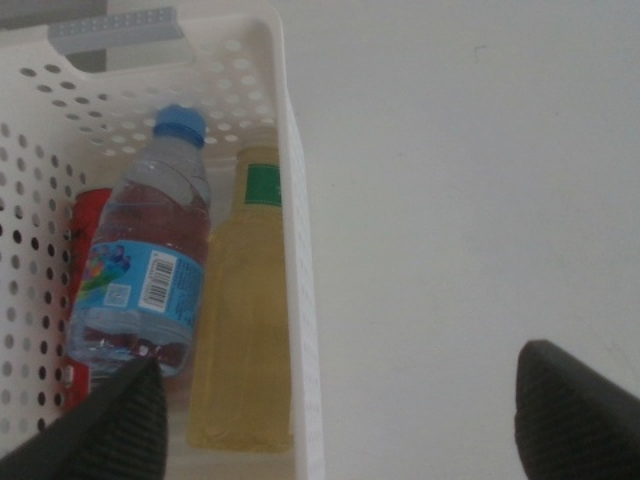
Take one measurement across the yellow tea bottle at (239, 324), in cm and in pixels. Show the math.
Real size: about 18.2 cm
Edges: (239, 152), (239, 450)
Apparent size = 450 - 152 = 298 px
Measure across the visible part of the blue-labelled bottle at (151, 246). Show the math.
Real size: about 5.9 cm
Edges: (94, 238), (205, 254)
Apparent size = sqrt((205 - 94)^2 + (254 - 238)^2) = 112 px
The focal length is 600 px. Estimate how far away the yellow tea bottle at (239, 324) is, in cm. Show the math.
Distance from the camera = focal length * real size / apparent size = 600 * 18.2 / 298 = 36.6 cm
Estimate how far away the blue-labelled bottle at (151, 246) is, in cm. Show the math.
Distance from the camera = focal length * real size / apparent size = 600 * 5.9 / 112 = 31.6 cm
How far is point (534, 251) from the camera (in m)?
0.395
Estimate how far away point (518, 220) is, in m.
0.402
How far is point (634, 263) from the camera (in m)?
0.383
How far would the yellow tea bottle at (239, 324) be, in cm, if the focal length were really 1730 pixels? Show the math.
Distance from the camera = focal length * real size / apparent size = 1730 * 18.2 / 298 = 105.7 cm
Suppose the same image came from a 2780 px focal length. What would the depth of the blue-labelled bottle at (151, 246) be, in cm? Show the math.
Distance from the camera = focal length * real size / apparent size = 2780 * 5.9 / 112 = 146.4 cm
